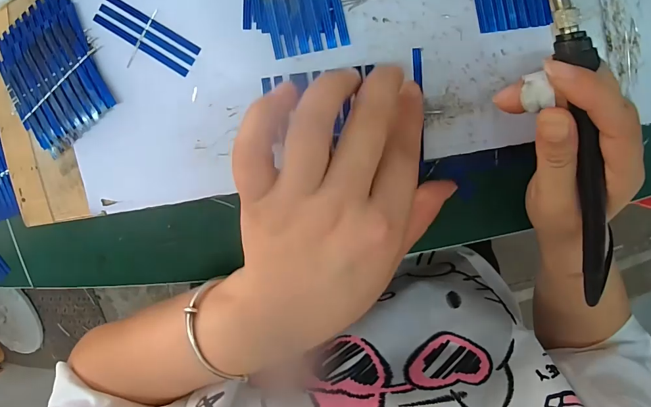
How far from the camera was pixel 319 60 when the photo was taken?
0.655 ft

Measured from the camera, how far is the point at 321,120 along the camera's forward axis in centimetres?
15.7

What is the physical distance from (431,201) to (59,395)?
28.3 cm

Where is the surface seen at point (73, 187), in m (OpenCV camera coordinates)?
(-0.159, -0.008, 0.222)

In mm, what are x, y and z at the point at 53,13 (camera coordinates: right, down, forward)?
(-162, -112, 182)

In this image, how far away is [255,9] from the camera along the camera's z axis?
18.9 cm

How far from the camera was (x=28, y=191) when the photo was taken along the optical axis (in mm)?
225

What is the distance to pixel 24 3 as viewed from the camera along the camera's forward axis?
18.0cm

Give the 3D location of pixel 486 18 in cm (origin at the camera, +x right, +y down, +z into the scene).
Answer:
(9.0, -9.8, 19.2)

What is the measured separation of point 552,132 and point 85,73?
24.2cm

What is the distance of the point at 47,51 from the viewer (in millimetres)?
189

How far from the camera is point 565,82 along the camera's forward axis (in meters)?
0.137

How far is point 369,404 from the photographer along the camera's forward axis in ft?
0.735

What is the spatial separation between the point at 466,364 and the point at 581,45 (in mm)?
206

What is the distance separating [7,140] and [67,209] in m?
0.070

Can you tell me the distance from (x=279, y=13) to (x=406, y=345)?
0.222 metres

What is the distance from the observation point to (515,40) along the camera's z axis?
0.196 m
